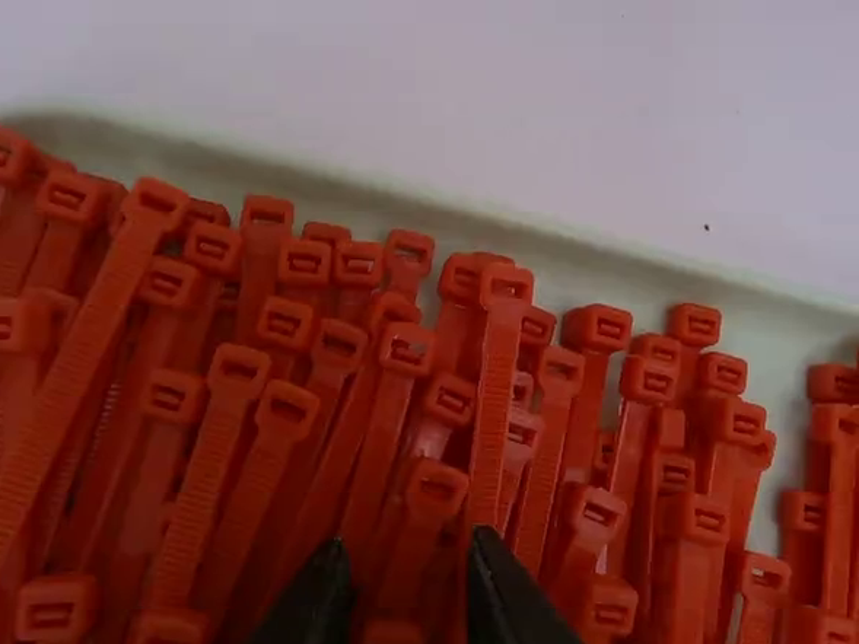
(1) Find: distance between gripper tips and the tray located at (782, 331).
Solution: Around 9.5 centimeters.
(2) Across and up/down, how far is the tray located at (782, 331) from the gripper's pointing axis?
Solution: Right 8.2 centimeters, up 2.3 centimeters.
